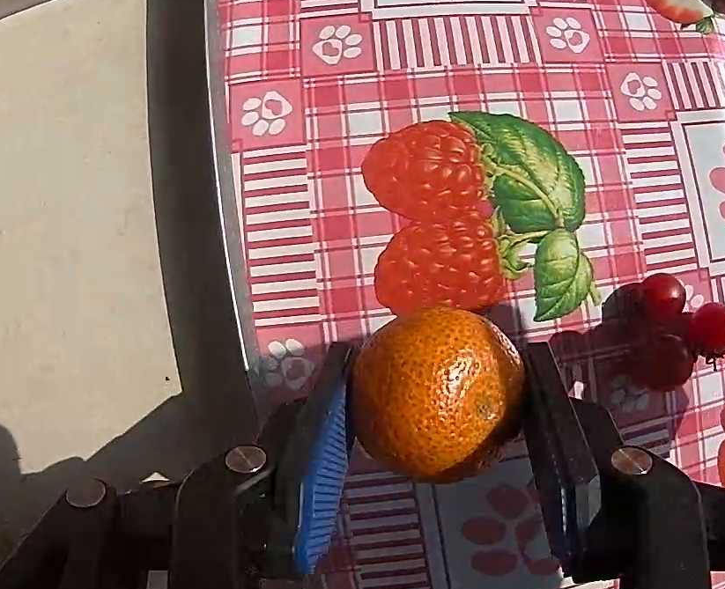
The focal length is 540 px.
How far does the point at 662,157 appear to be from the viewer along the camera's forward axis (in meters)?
0.199

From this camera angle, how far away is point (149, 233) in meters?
0.197

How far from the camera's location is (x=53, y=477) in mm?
191

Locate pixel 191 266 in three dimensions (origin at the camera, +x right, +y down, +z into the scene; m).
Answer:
(-0.064, -0.009, 0.196)

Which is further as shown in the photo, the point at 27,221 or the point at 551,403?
the point at 27,221

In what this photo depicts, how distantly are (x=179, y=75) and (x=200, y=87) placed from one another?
12 mm

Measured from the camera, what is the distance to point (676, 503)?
0.062m

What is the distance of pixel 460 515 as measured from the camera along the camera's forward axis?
0.191 metres

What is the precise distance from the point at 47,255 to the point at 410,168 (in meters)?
0.153

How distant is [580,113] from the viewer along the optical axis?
0.658 feet

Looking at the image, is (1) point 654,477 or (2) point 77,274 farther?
(2) point 77,274

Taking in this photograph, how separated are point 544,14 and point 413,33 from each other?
60 millimetres

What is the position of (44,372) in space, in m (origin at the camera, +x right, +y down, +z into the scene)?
(-0.130, 0.036, 0.194)

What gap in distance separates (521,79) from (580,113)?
2.8 centimetres

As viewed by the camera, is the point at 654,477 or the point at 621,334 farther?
the point at 621,334

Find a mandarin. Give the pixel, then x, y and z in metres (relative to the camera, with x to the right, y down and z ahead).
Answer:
[437,392], at (0.013, 0.018, 0.098)

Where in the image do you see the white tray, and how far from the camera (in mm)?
(210, 108), 167 mm

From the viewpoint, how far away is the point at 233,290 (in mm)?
166

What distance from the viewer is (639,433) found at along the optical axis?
191 mm
